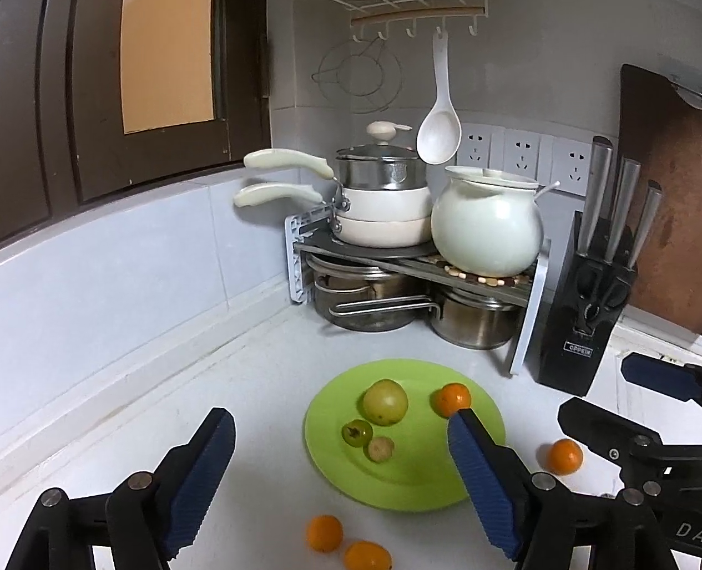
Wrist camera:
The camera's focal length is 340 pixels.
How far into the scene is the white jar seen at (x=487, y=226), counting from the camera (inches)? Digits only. 14.7
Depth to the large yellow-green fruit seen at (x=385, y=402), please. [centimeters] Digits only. 34.0
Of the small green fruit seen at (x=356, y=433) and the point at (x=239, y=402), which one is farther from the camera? point at (x=239, y=402)
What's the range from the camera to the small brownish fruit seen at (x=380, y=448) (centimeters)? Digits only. 30.1
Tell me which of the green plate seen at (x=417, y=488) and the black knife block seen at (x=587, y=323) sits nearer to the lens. green plate
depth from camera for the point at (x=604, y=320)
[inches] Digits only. 13.6
